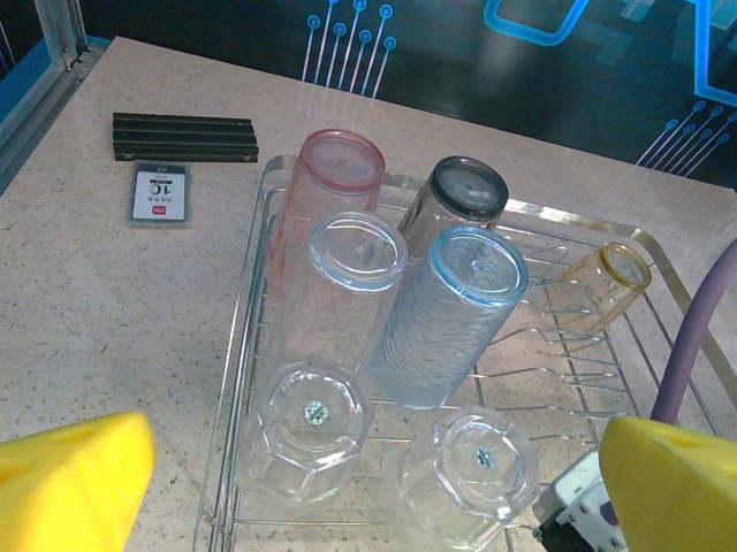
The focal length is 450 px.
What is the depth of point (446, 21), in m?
0.615
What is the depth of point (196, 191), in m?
0.477
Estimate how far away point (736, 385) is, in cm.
36.3
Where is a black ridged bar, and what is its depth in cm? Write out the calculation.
Location: (184, 137)
Edge pixels: (112, 136), (256, 139)
Size in the image = √((256 − 112)² + (139 − 136)²) = 144 px
Real size ≈ 15.0 cm
Depth = focal length × real size ÷ size in the image = 450 × 15.0 ÷ 144 = 46.9 cm
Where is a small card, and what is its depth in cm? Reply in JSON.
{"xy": [160, 191], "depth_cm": 44.9}
